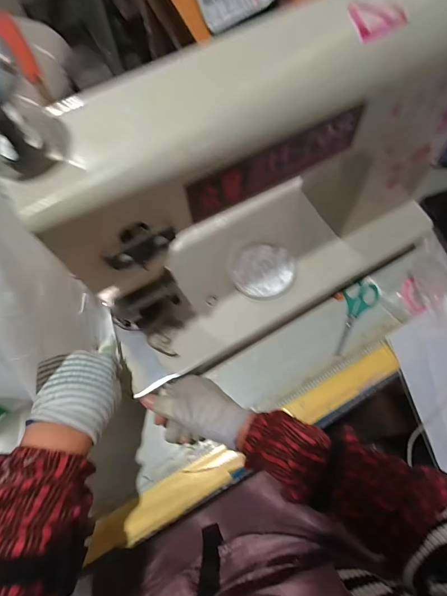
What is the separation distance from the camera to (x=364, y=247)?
48.0 centimetres

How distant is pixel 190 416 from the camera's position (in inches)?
13.95

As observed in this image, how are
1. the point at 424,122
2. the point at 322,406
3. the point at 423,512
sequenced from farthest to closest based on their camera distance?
the point at 322,406 → the point at 424,122 → the point at 423,512

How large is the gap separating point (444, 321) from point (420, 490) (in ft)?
0.94

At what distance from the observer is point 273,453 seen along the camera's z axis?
0.32 metres

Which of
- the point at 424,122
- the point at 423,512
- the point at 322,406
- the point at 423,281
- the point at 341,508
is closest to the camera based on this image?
the point at 423,512

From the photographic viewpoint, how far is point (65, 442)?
283 millimetres

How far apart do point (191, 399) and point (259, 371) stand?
0.13 m

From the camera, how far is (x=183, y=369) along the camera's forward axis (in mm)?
411

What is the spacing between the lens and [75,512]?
0.26 m

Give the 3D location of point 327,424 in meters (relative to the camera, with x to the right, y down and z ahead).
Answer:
(0.154, 0.192, 0.438)

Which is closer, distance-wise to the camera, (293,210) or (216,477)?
(216,477)

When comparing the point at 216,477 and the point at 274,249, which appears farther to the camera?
the point at 274,249

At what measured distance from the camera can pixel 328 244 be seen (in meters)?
0.49

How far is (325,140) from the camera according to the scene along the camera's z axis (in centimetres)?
30.3

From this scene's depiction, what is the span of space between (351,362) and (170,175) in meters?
0.36

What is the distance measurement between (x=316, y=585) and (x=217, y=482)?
0.18 meters

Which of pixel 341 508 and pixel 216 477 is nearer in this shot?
pixel 341 508

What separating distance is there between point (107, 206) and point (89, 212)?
1.3 centimetres

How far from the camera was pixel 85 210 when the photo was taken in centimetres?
24.0

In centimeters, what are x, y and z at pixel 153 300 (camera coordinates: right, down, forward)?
(-8.2, 1.2, 39.5)

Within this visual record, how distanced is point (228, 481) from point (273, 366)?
0.17 metres

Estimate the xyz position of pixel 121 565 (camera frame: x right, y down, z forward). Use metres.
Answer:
(-0.158, 0.414, 0.425)
